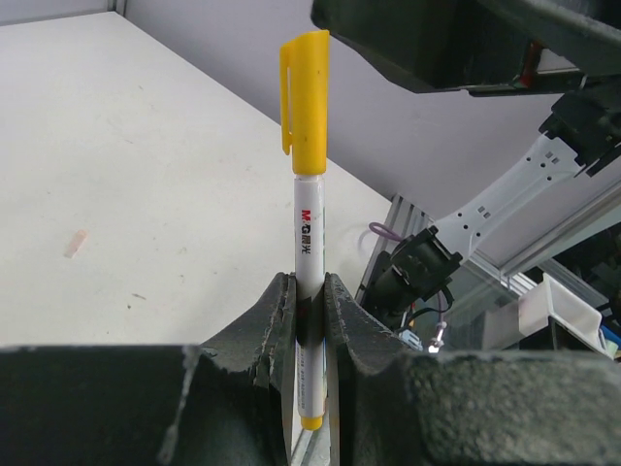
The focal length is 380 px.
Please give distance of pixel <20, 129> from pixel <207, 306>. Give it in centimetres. 33.9cm
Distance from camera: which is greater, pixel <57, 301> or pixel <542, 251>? pixel <542, 251>
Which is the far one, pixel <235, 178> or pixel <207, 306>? pixel <235, 178>
